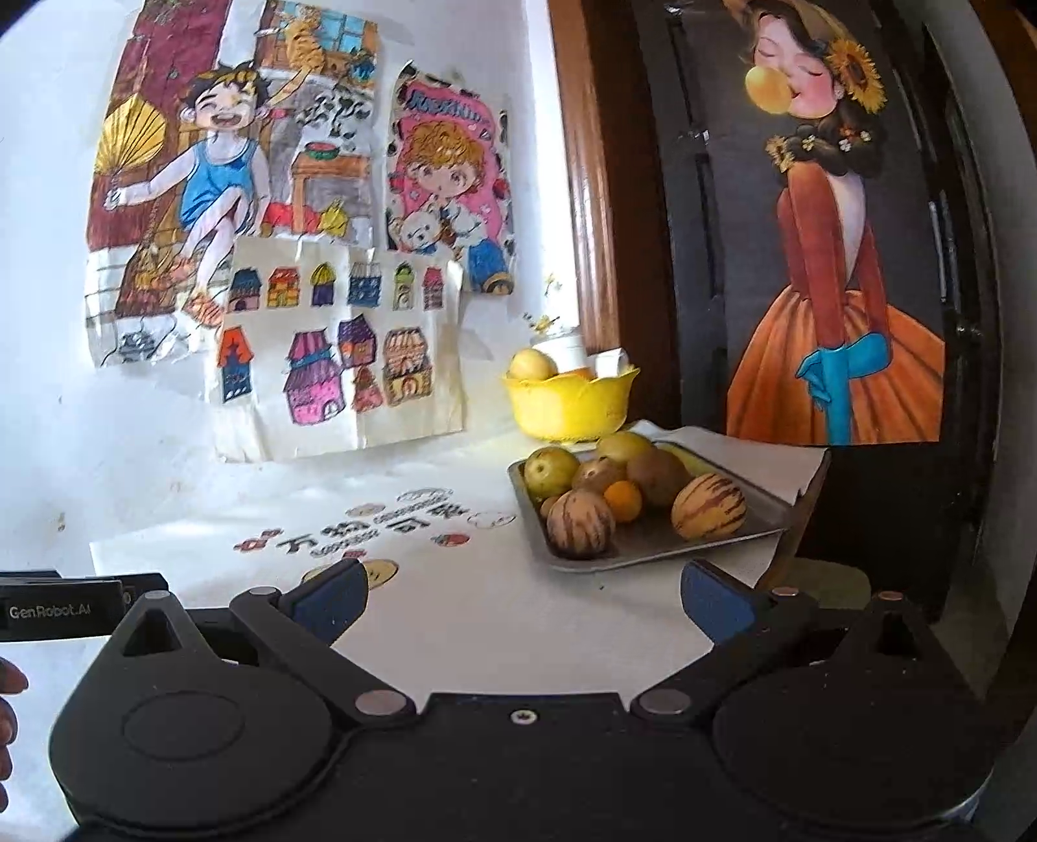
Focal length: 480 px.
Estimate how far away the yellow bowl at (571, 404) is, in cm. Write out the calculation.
Actual size ≈ 17.0 cm
Edges: (512, 408), (628, 404)
Apparent size = √((628 − 512)² + (408 − 404)²) = 116 px
Depth = focal length × actual size ÷ apparent size = 480 × 17.0 ÷ 116 = 70.3 cm
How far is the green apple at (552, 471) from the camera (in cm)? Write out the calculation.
Actual size ≈ 5.4 cm
Edges: (524, 481), (579, 462)
Apparent size = √((579 − 524)² + (481 − 462)²) = 58 px
Depth = focal length × actual size ÷ apparent size = 480 × 5.4 ÷ 58 = 44.7 cm
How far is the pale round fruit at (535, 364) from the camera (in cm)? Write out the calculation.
Actual size ≈ 6.4 cm
Edges: (509, 364), (556, 364)
Apparent size = 556 − 509 = 47 px
Depth = focal length × actual size ÷ apparent size = 480 × 6.4 ÷ 47 = 65.4 cm
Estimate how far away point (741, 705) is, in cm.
5.2
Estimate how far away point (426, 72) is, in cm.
58.0
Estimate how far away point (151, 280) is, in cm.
37.0
